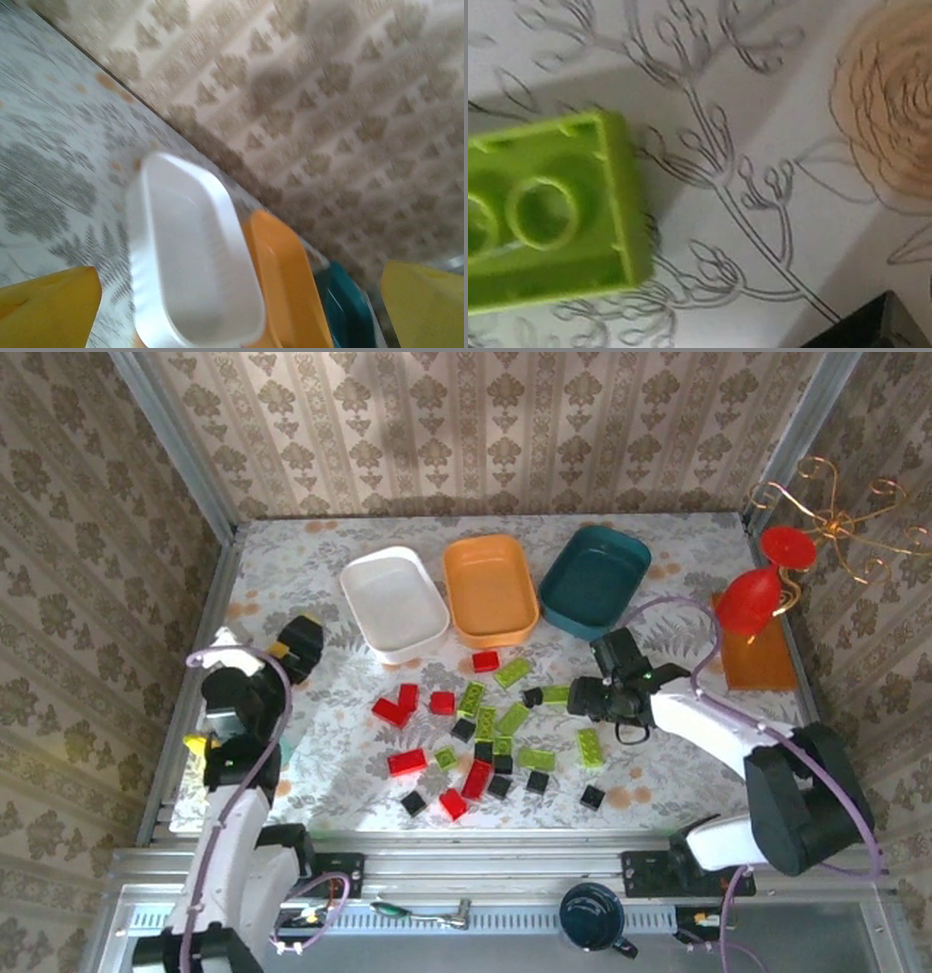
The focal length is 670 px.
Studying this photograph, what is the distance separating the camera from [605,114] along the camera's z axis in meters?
0.119

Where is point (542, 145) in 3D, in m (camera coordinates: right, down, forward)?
(-0.028, -0.005, 0.125)

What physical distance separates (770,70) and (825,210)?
0.028 metres

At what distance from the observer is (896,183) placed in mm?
117

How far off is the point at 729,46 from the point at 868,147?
0.104ft

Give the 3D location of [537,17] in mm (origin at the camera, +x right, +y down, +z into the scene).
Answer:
(-31, -30, 136)

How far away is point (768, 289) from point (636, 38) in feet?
0.176

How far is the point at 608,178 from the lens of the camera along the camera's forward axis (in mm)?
118

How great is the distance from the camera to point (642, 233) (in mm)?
126

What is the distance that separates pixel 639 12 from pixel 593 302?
0.187 ft

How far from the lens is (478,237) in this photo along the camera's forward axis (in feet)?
0.433

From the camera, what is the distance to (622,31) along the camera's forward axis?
13.1 cm

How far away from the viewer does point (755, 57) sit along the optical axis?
123mm

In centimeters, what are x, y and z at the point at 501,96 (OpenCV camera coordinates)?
(-3.9, -1.5, 14.0)

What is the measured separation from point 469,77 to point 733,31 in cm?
5.5

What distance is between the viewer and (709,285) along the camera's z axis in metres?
0.128

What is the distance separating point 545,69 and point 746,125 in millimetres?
42

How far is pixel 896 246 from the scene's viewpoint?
11.7 centimetres
